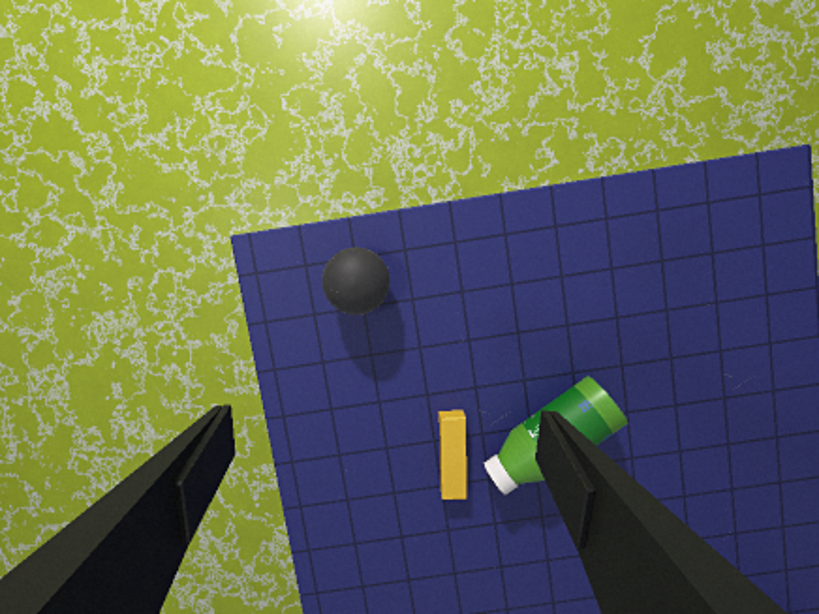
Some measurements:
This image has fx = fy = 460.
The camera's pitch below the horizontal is 81 deg.
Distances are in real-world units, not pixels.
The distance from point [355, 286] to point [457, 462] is 7 inches.
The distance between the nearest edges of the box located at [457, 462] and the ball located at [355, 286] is 4 inches.
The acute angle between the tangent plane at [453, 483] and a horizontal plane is 0 deg.
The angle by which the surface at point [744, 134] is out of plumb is 90 deg.
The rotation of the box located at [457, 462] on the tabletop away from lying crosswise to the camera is 89 deg.
